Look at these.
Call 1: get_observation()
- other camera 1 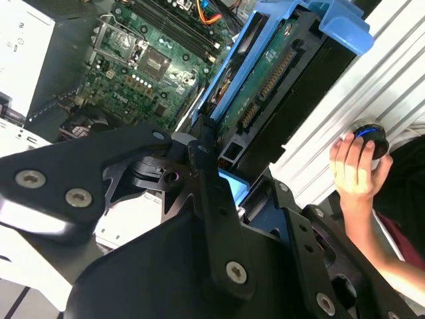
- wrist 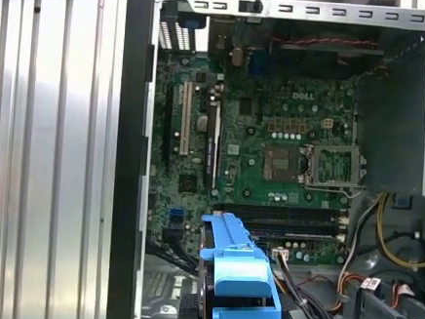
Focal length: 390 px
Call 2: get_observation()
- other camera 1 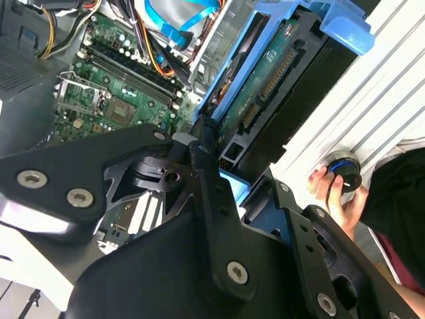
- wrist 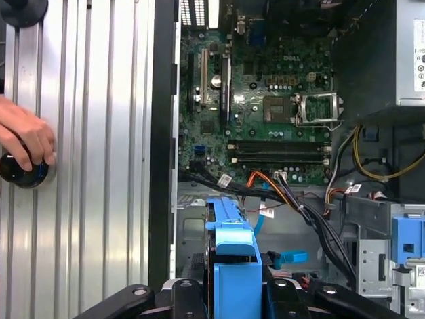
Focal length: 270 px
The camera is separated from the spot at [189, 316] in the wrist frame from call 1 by one hundred thirty-three millimetres.
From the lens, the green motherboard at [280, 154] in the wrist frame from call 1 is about four hundred sixty-five millimetres away.
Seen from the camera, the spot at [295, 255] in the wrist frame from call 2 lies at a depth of two hundred fifty-two millimetres.
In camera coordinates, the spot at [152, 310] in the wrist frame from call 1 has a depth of three hundred twenty-one millimetres.
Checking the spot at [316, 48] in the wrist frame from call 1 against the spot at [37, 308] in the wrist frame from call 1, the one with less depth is the spot at [316, 48] in the wrist frame from call 1.
